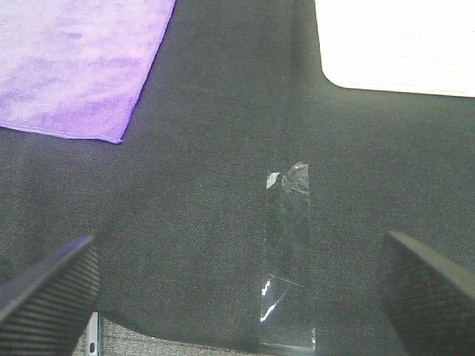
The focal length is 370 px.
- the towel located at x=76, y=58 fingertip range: 17.5 inches
